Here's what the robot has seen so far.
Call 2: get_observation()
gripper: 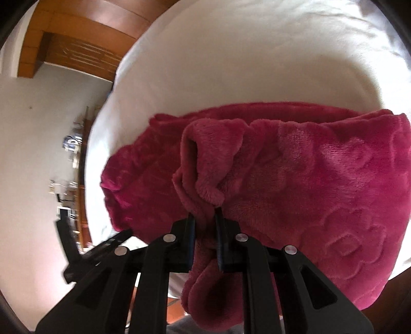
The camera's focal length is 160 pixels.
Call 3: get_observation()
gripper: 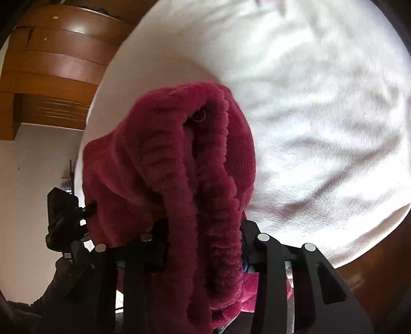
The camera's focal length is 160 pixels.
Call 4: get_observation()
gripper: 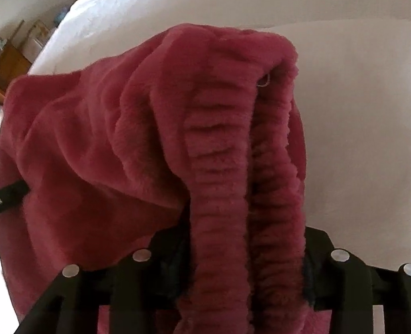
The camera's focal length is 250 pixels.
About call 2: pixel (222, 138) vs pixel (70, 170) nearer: Pixel (222, 138)
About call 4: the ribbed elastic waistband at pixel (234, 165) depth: 76 mm
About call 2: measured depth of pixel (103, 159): 476 mm
